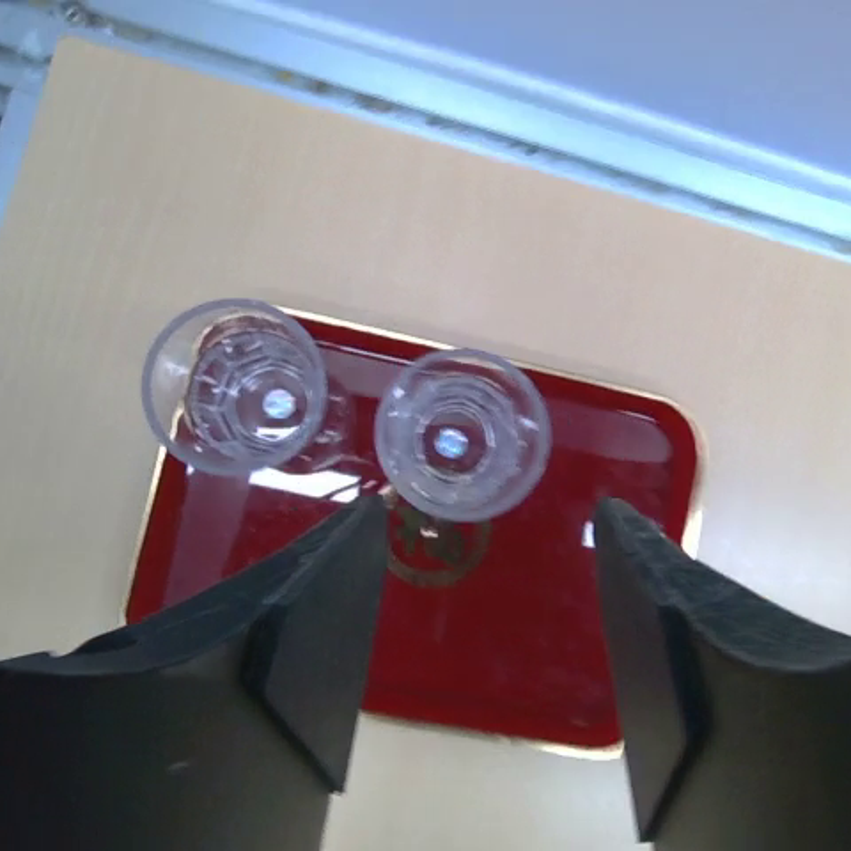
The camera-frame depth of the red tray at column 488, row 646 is 0.325 meters.
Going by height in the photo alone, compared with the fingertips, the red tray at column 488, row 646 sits lower.
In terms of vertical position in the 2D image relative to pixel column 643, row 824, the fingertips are further up.
